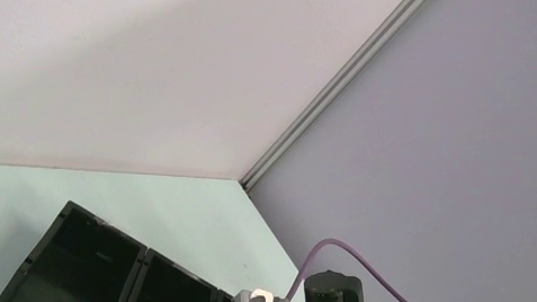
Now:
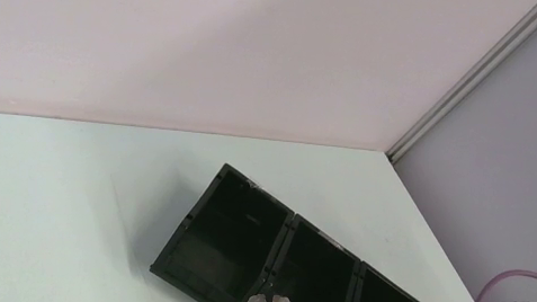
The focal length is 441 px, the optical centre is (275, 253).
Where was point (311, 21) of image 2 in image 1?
[151, 60]
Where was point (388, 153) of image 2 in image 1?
[242, 181]
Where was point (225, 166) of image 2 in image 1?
[69, 203]
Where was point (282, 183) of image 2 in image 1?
[134, 216]
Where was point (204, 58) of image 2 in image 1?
[37, 92]
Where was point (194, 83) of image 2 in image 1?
[28, 118]
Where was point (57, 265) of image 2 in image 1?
out of view
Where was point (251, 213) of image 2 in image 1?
[101, 251]
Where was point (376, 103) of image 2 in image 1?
[224, 135]
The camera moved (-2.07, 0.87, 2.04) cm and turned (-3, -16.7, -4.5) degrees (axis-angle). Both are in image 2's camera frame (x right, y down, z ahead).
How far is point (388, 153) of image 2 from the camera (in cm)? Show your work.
In image 1: (242, 181)
Lens distortion: small
Without the rotation = (242, 181) rotated by (3, 16.7, 4.5) degrees = (379, 158)
Shift in x = 379 - 388 = -9 px, too small to triangulate
Depth by eye: about 109.2 cm
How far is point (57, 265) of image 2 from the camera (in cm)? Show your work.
In image 1: out of view, so can't triangulate
Depth by eye: about 48.5 cm
